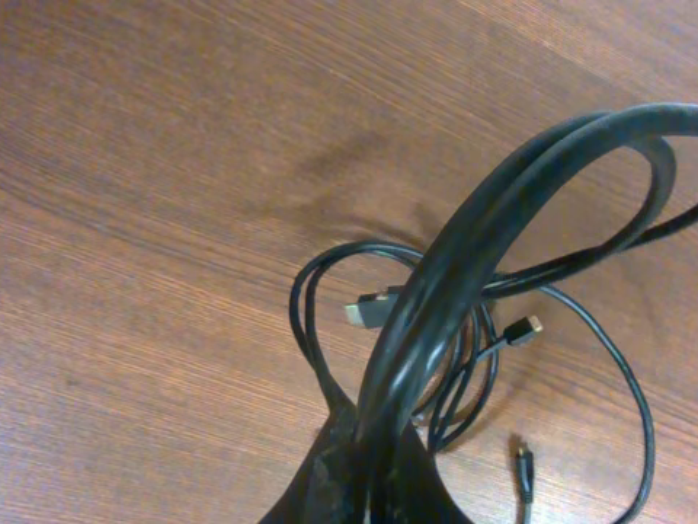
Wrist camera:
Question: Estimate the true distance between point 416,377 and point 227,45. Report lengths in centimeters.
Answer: Approx. 33.3 cm.

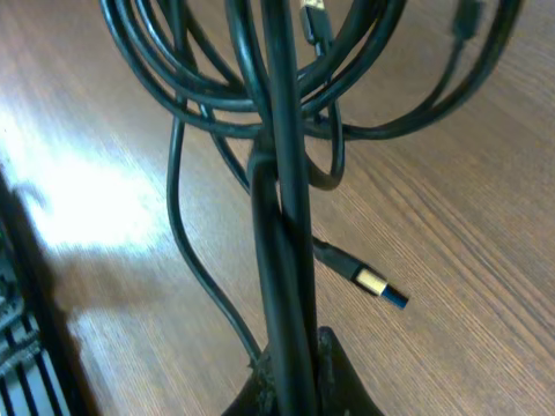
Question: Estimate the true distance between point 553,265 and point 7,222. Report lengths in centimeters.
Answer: Approx. 54.8 cm.

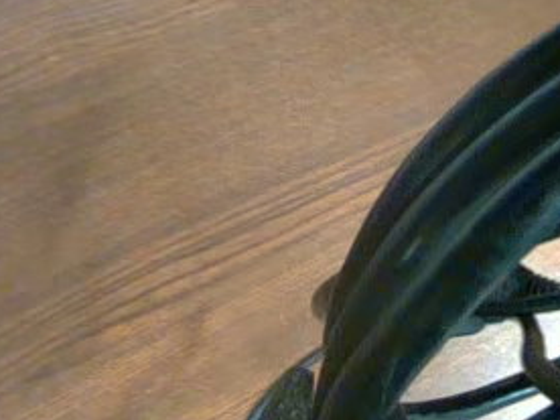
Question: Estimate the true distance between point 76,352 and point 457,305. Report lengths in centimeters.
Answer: Approx. 34.8 cm.

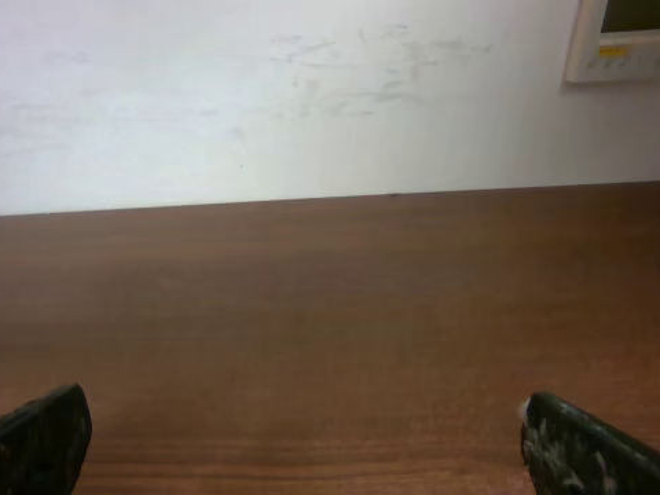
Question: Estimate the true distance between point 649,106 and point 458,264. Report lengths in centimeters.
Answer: Approx. 37.5 cm.

